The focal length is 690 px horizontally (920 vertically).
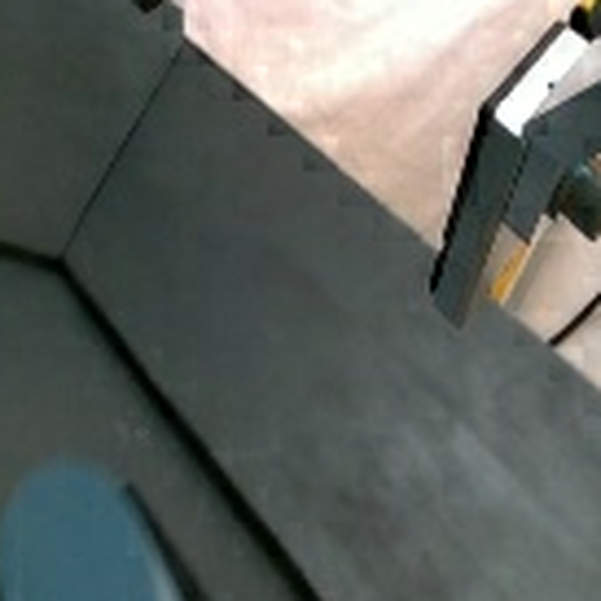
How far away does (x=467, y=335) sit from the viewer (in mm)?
445

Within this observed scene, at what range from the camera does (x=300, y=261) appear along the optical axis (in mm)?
469

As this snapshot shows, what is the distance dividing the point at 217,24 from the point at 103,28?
0.214m

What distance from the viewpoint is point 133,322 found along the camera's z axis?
43.6cm

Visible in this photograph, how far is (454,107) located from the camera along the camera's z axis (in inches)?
23.35

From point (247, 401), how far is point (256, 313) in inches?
2.05

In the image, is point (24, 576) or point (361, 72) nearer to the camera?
point (24, 576)

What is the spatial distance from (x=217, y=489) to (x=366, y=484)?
3.27 inches

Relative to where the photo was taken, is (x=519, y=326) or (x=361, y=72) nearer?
(x=519, y=326)

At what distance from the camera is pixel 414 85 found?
612 millimetres

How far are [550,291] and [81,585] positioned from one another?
47.0cm

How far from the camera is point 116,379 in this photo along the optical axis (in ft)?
1.343

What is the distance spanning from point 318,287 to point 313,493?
4.55 inches

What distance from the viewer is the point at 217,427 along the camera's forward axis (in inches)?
15.70

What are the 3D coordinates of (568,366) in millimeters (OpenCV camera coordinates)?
(165, 30, 438)

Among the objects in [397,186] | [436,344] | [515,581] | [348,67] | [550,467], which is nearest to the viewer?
[515,581]

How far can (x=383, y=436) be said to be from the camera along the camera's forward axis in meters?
0.402

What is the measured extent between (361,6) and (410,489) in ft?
1.278

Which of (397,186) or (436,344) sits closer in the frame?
(436,344)

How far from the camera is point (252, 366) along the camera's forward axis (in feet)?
1.386

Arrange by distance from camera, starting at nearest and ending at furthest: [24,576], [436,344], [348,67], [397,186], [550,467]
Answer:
[24,576]
[550,467]
[436,344]
[397,186]
[348,67]

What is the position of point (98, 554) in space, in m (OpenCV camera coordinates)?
(-0.041, 0.039, 0.139)

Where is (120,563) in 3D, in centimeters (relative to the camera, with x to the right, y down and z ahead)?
(-3.6, 4.0, 13.8)
